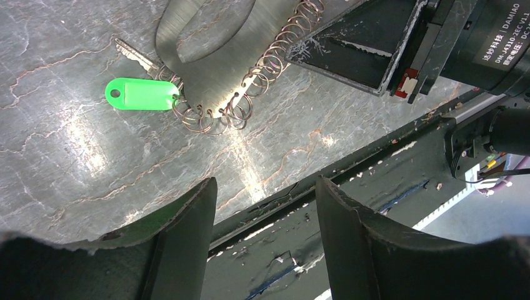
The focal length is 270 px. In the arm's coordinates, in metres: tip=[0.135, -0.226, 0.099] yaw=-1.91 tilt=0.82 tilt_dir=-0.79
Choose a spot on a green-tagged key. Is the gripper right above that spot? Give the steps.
Green-tagged key: at (131, 94)
Going straight down, the gripper lands at: (221, 157)
Error right in the picture ≈ -0.065 m
Error up in the picture ≈ 0.051 m
Picture right, in the arm's axes = (cos(yaw), sin(yaw)) = (cos(-1.91), sin(-1.91)) = (-0.333, -0.943)
Picture up, in the arm's axes = (-sin(yaw), cos(yaw)) = (0.943, -0.333)
Move = error right · picture right + error up · picture up = -0.065 · (-0.333, -0.943) + 0.051 · (0.943, -0.333) = (0.070, 0.044) m
New position = tip + move = (0.135, -0.226) + (0.070, 0.044) = (0.205, -0.182) m
Length of the move = √(0.070² + 0.044²) = 0.083 m
Lined up (within 0.02 m)? 0.083 ≥ 0.02, so no
